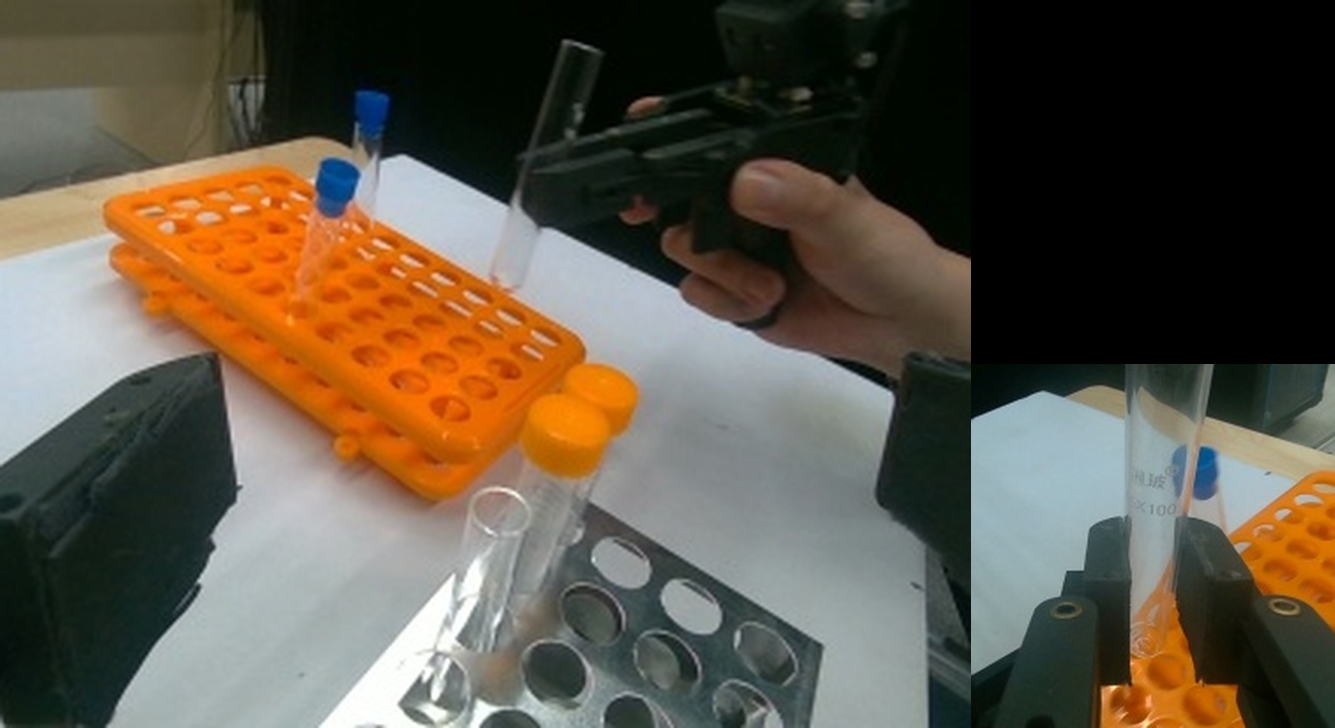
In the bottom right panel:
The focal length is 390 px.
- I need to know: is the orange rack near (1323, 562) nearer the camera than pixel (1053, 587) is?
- yes
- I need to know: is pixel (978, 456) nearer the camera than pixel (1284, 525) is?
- no
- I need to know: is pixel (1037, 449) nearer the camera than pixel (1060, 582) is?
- no
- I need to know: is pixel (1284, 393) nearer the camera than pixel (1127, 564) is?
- no
